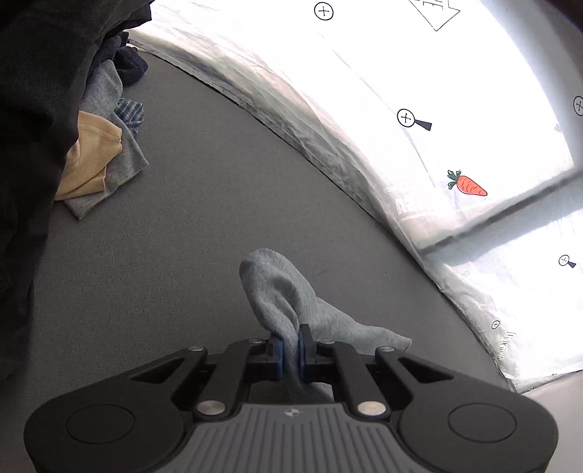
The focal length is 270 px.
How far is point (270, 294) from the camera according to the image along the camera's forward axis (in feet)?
0.451

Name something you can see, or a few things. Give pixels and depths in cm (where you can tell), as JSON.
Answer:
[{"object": "dark garment", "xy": [33, 109]}, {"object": "translucent printed sheet", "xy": [437, 127], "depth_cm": 30.6}, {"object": "grey table", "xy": [182, 237], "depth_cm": 23.7}]

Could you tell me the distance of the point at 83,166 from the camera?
0.567ft

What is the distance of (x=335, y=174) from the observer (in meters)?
0.409

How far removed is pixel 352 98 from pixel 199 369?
0.388 m

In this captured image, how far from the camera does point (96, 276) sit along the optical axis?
0.178 m

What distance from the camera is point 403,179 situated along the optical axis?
0.395 m

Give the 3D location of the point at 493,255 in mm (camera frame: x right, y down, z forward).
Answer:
(378, -15, 403)

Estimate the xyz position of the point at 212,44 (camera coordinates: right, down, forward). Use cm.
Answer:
(-12.1, -34.2, 31.0)

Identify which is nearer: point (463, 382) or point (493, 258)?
point (463, 382)

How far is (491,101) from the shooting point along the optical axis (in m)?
0.234

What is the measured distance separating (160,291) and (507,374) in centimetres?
99.8

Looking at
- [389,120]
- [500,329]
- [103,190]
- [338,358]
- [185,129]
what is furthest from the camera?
[500,329]

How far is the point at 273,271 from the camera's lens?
14.0cm

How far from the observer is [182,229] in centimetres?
23.9

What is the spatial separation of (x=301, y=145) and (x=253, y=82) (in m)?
0.129

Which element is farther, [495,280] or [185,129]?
[495,280]

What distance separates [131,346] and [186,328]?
4.9cm
